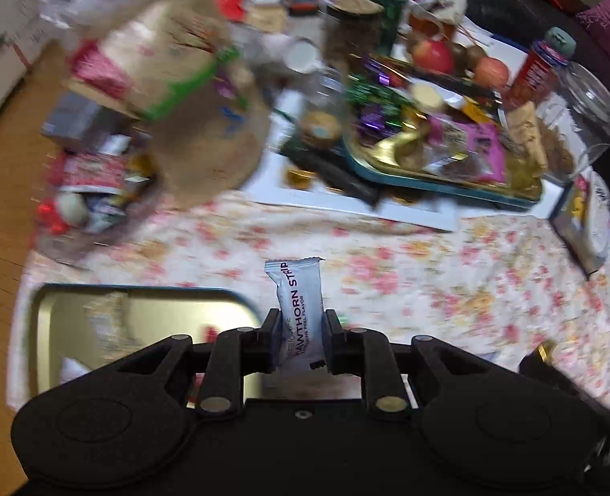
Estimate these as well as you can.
Who's closer to the camera, the spot at (481, 160) or the spot at (344, 434)? Use a full sentence. Answer: Of the spot at (481, 160) and the spot at (344, 434), the camera is closer to the spot at (344, 434).
Who's closer to the camera, the spot at (71, 191) or the spot at (218, 452)? Use a full sentence. Answer: Of the spot at (71, 191) and the spot at (218, 452), the camera is closer to the spot at (218, 452).
How far away does the spot at (328, 273) sit from the point where this was shot? Tell me briefly. Answer: Measured from the camera, the spot at (328, 273) is 30.3cm away.
What's the depth to the spot at (135, 334)? Use a full sentence. Answer: The distance from the camera to the spot at (135, 334) is 27.1cm.
